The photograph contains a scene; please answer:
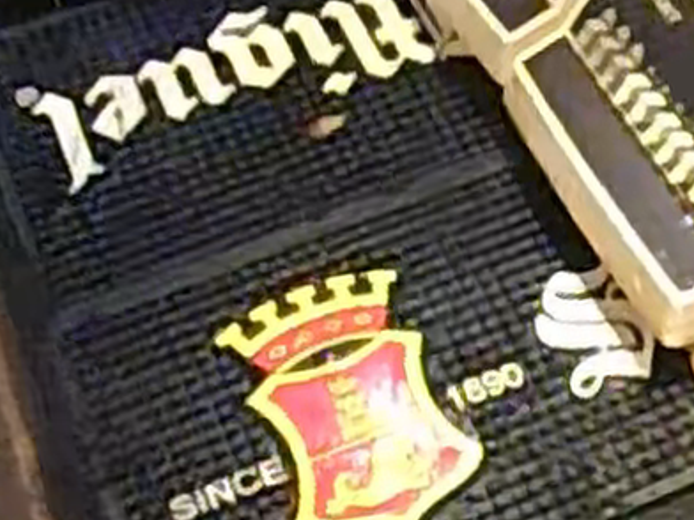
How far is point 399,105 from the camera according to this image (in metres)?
0.716

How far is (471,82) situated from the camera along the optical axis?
0.715 metres

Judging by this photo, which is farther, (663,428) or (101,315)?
(101,315)

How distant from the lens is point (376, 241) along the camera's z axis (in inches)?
25.85

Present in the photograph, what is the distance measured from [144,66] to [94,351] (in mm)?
168

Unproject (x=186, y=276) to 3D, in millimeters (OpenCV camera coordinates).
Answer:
(-73, 8, 659)

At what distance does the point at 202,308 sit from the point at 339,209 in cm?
8.1

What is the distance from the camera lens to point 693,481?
0.560 m

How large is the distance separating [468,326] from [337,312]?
60 millimetres

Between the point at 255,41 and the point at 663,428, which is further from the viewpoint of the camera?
the point at 255,41

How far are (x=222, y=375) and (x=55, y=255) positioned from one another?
4.73 inches

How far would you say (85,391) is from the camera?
2.109 ft

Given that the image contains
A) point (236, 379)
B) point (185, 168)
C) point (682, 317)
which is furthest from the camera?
point (185, 168)

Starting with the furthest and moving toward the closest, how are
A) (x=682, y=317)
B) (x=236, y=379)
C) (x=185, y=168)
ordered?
(x=185, y=168) → (x=236, y=379) → (x=682, y=317)

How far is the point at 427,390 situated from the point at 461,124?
6.27 inches

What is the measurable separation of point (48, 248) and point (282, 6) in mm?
178

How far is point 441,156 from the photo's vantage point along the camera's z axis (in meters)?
0.692

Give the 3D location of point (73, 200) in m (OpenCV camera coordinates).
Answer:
(-0.132, -0.028, 0.704)

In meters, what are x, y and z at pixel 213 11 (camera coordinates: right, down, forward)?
(-0.070, -0.131, 0.766)

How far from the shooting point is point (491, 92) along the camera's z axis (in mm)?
705

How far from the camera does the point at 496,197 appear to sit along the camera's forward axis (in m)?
0.665

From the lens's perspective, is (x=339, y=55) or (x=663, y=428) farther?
(x=339, y=55)

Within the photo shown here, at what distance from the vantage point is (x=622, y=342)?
59.9cm
